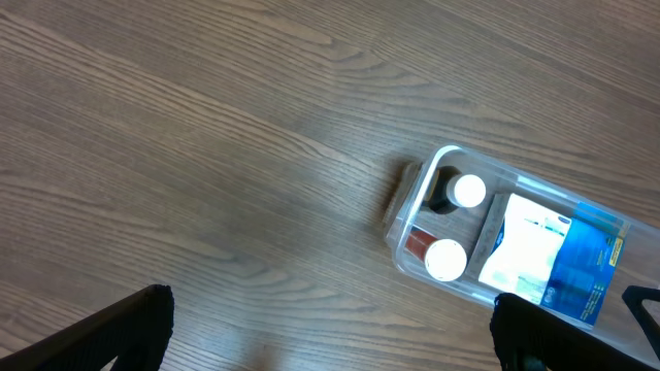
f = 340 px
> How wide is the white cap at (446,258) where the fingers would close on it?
Maybe 3.5cm.
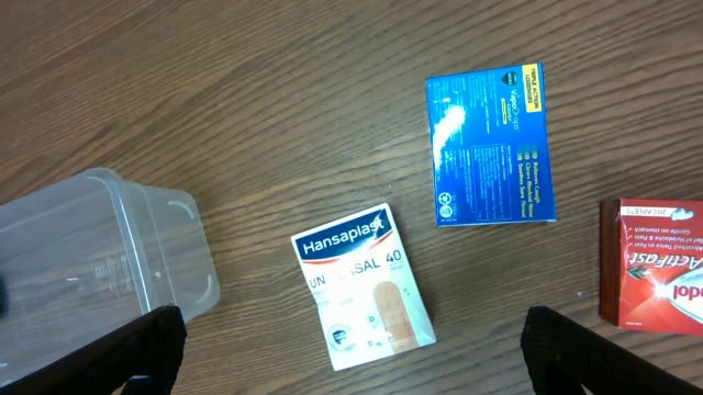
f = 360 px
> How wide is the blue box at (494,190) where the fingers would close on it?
Maybe 7.8cm.
